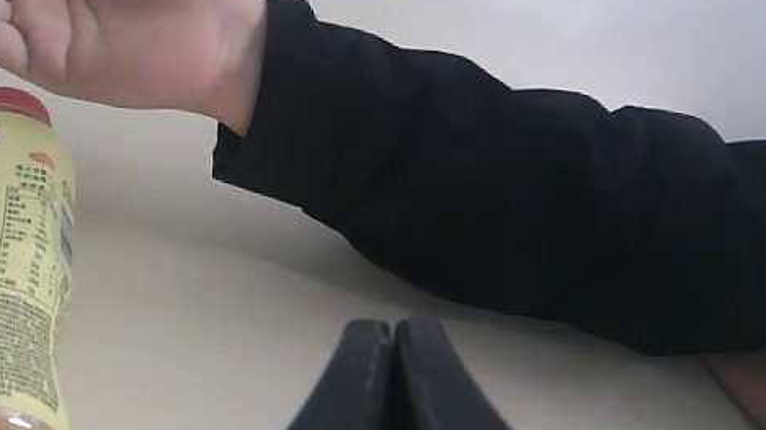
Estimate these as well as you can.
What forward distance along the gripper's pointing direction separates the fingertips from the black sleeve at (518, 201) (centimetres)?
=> About 24.9 cm along the axis.
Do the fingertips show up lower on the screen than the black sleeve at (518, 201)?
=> Yes.
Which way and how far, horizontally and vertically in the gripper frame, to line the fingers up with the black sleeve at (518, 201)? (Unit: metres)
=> The gripper should go 0.065 m right and 0.081 m down.
